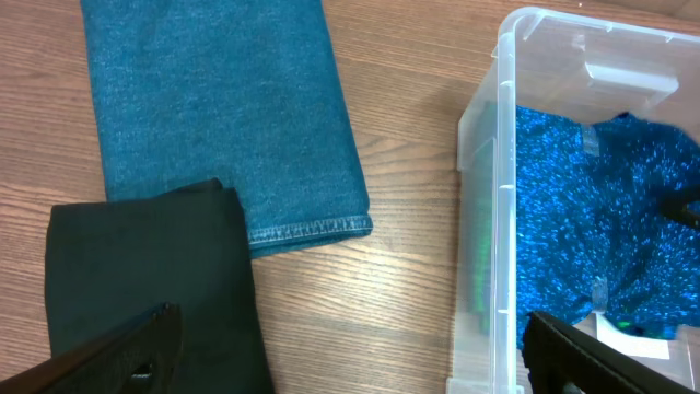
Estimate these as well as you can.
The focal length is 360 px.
1. Where would the blue cloth at column 217, row 94 land, top or bottom, once the image is given a quarter-turn clockwise?
Options: top | bottom
top
2. Which half of the photo would a careless crop have to discard to lose the black cloth at column 142, row 253, right or left?
Options: left | right
left
